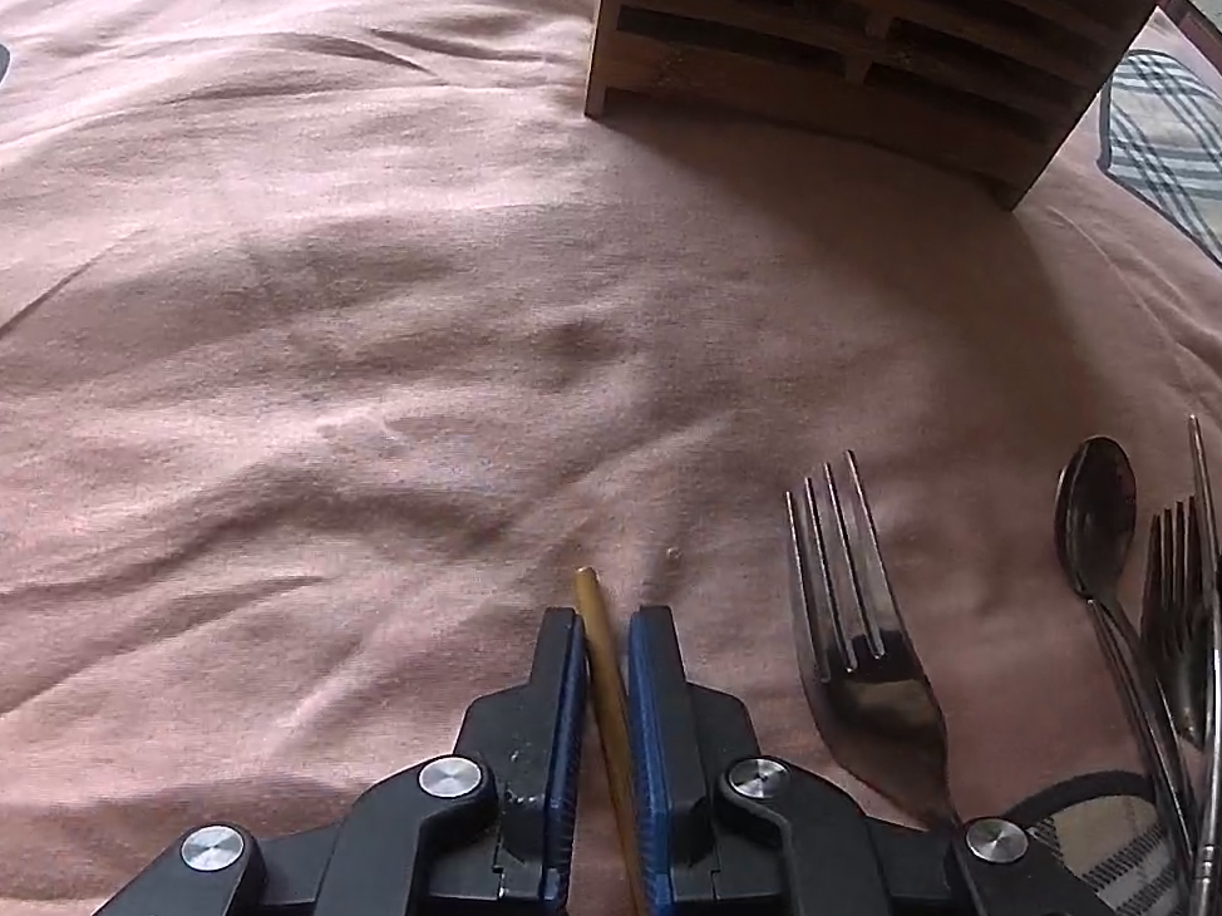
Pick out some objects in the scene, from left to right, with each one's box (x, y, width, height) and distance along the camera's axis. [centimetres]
1. silver fork: [785, 452, 175, 377]; 12.5 cm
2. metal spoon: [1054, 437, 142, 444]; 14.3 cm
3. silver fork: [1140, 497, 64, 252]; 14.2 cm

